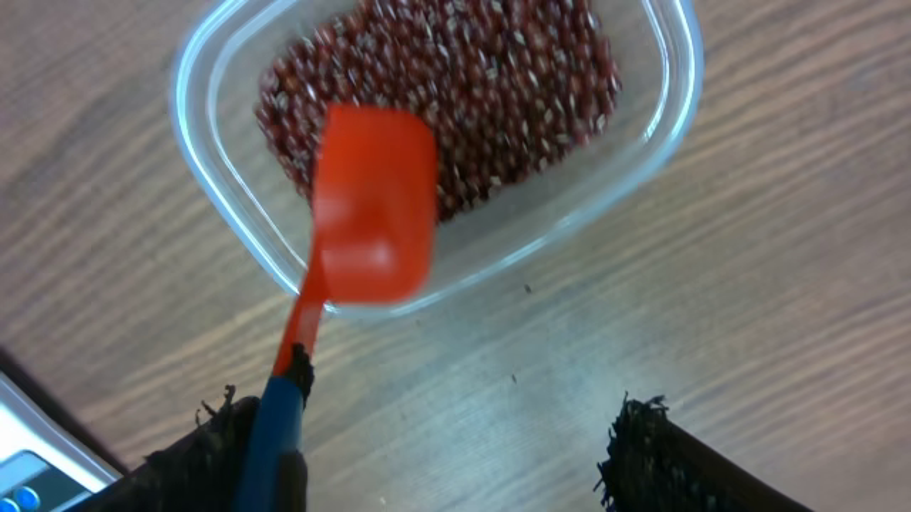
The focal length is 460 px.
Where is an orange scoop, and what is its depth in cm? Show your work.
Location: (375, 185)
Opposite edges: (314, 238), (428, 261)
Apparent span = sqrt((428 - 314)^2 + (261 - 238)^2) = 116 px
Real span ≈ 3.7 cm
Distance from the camera = focal length * real span / apparent span = 460 * 3.7 / 116 = 14.7 cm
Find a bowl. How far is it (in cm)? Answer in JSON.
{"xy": [543, 208], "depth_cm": 23.0}
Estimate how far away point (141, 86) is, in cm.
20.6
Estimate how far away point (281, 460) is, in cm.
7.4
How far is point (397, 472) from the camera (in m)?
0.272
